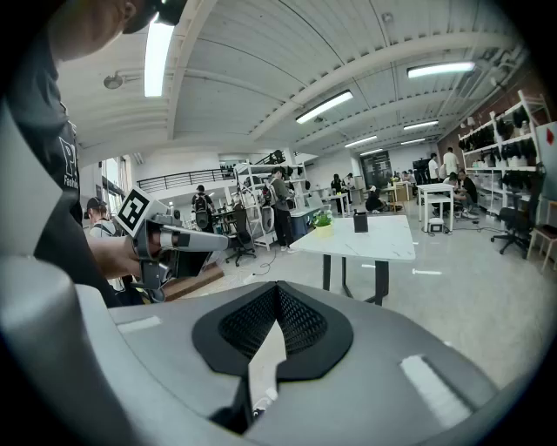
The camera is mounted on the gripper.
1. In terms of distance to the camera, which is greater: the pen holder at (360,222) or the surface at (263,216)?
the surface at (263,216)
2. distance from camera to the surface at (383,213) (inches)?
131.3 in
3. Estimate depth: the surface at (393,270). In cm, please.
120.7 cm
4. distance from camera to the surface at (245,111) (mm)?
2181 mm
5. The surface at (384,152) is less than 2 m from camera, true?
no
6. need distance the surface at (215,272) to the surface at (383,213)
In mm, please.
4551 mm
